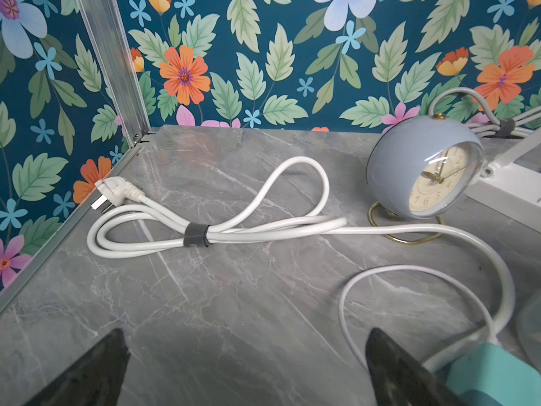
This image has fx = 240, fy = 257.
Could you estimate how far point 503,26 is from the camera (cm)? 35.3
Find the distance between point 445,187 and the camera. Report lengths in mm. 230
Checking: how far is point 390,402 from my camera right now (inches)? 3.3
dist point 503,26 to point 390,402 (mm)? 475
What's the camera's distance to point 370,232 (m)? 0.249
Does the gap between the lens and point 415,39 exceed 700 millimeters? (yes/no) No.
